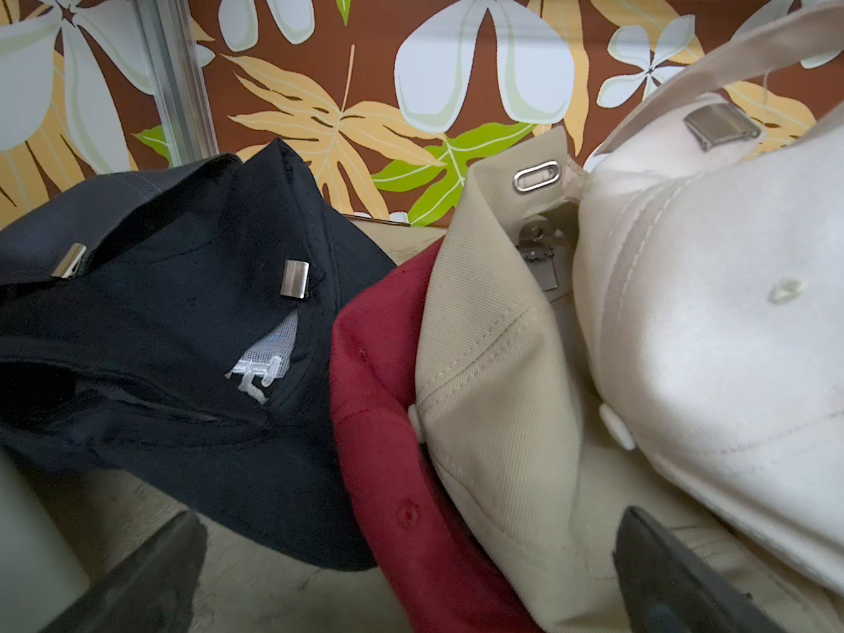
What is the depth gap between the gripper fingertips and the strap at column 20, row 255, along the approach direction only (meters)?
approximately 0.159 meters

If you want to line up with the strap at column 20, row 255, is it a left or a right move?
left

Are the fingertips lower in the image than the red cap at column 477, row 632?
no

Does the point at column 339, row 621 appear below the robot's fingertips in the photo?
yes

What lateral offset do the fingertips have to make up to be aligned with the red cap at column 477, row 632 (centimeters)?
1.7 centimeters to the right

